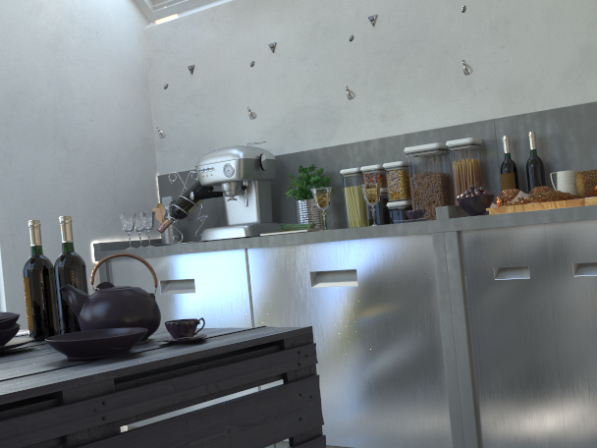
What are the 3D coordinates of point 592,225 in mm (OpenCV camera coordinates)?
(1035, 7, 3157)

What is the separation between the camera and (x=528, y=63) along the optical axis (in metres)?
3.82

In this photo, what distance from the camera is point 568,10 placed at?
3.72 metres

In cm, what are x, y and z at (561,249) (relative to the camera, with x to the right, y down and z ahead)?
(95, 9, 322)

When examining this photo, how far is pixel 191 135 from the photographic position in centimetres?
493

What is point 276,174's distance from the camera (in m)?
4.59

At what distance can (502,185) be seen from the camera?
3808 mm

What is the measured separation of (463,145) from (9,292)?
2.28m

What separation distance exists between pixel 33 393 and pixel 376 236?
7.57 feet

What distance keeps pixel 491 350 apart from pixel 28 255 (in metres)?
2.30

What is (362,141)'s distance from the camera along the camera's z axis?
429 centimetres

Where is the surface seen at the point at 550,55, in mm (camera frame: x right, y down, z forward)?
(1064, -711, 3771)

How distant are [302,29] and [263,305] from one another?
4.81 feet

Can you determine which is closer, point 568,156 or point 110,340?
point 110,340

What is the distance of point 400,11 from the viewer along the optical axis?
13.6 feet

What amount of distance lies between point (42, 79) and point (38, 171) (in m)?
0.50

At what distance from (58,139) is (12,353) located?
2.57m

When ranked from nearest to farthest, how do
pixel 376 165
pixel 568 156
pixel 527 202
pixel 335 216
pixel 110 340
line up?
1. pixel 110 340
2. pixel 527 202
3. pixel 568 156
4. pixel 376 165
5. pixel 335 216

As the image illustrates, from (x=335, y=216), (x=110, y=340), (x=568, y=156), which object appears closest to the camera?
(x=110, y=340)

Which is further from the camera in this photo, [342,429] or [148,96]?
[148,96]

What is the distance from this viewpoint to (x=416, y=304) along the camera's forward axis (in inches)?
140

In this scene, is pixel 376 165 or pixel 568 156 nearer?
pixel 568 156

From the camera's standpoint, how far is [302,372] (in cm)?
214
